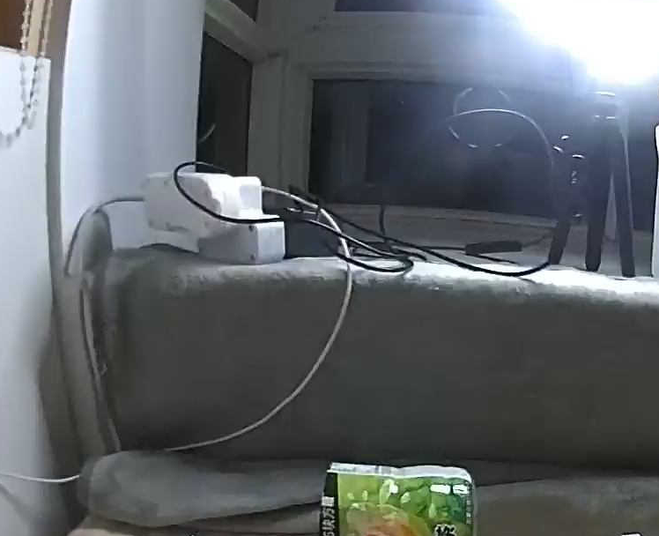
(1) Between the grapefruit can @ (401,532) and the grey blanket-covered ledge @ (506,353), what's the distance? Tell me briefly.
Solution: Estimated: 16.3 centimeters.
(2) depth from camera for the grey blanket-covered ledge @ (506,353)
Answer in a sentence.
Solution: I'd estimate 39.1 centimeters.
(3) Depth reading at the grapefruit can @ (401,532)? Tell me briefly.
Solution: 29.6 centimeters from the camera.
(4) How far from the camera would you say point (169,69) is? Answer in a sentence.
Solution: Point (169,69) sits about 63.8 centimeters away.
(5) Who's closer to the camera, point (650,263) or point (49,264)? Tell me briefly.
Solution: Going with point (49,264).
